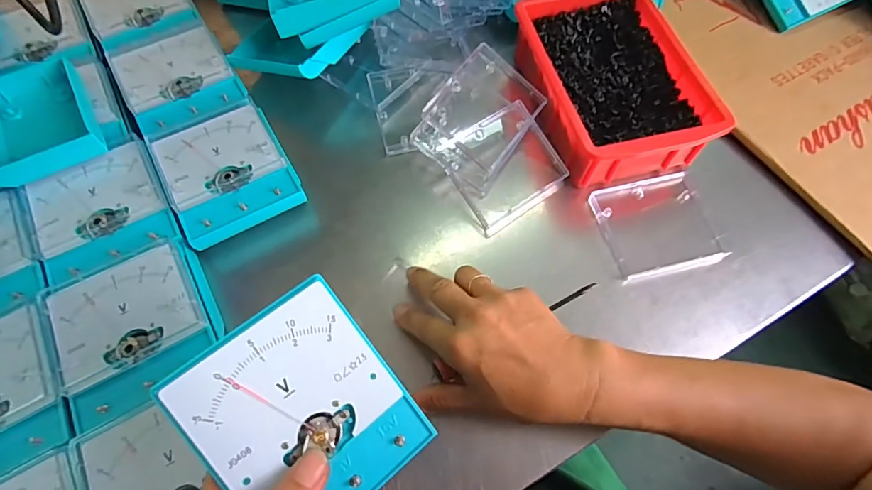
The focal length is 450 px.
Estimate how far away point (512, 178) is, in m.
0.407
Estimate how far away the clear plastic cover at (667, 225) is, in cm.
39.9
